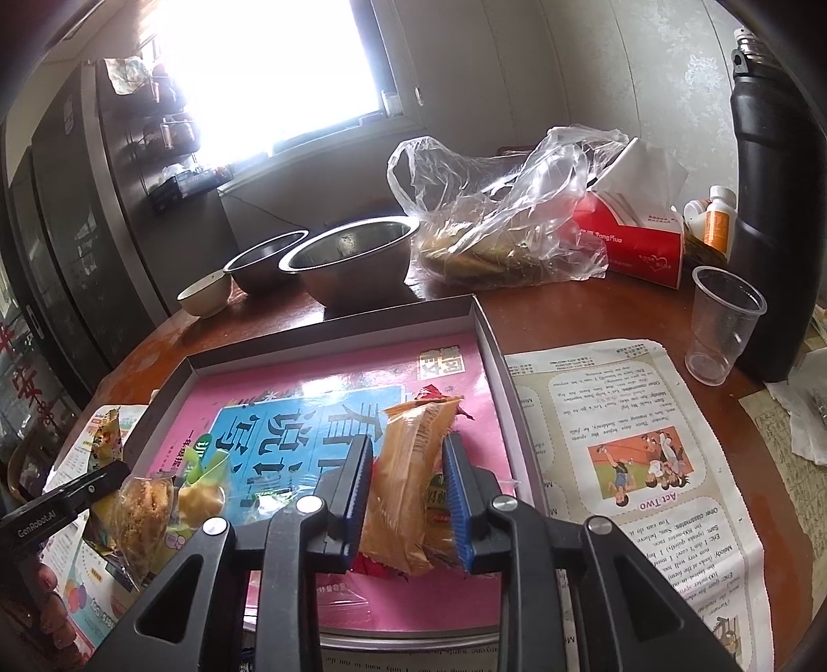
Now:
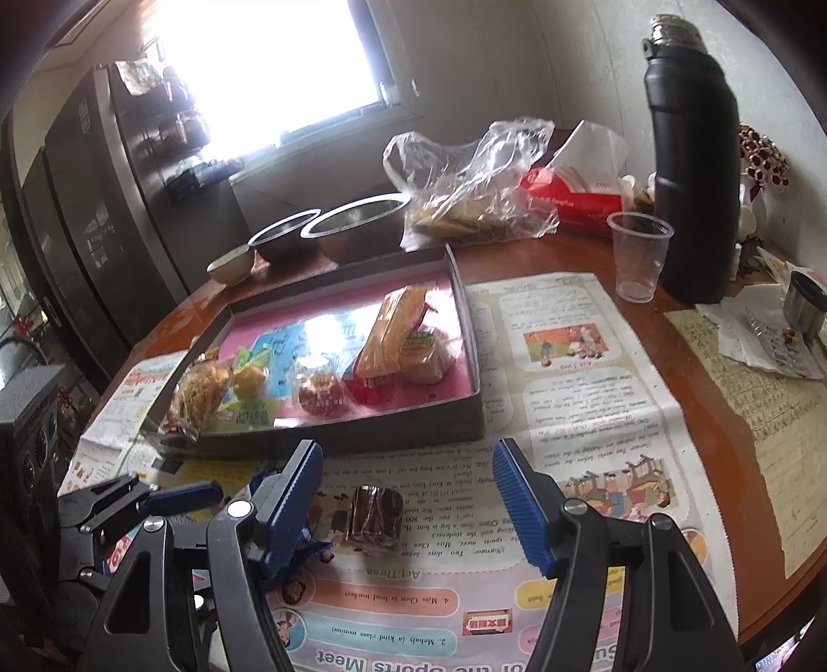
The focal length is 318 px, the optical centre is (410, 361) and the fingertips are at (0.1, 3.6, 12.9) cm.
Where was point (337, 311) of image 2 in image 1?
[324, 383]
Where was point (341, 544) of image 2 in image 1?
out of view
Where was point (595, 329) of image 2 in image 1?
[676, 437]
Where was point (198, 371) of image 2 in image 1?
[130, 491]
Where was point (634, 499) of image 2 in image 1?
out of view
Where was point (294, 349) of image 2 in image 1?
[263, 445]
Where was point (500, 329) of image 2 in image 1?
[556, 438]
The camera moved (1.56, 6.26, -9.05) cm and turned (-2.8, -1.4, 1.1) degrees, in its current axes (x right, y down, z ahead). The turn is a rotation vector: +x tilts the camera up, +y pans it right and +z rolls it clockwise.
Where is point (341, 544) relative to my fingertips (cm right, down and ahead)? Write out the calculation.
In image 1: out of view, so can't triangulate
Estimated depth ≈ 15.3 cm
Right of the camera ≈ -3.8 cm
Down from the camera ≈ 10.2 cm
From the fingertips = (right, down, depth) - fingertips = (-3.8, 10.2, 15.3) - (0.1, 3.6, 12.9) = (-3.9, 6.6, 2.4) cm
Between the fingers? no
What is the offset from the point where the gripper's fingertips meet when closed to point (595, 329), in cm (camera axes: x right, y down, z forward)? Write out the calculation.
In image 1: (676, 437)
Lens distortion: too large to triangulate
Estimated depth ≈ 23.0 cm
Right of the camera ≈ 15.3 cm
Down from the camera ≈ -2.6 cm
From the fingertips = (right, down, depth) - fingertips = (15.3, -2.6, 23.0) - (0.1, 3.6, 12.9) = (15.2, -6.2, 10.1) cm
Between the fingers? no
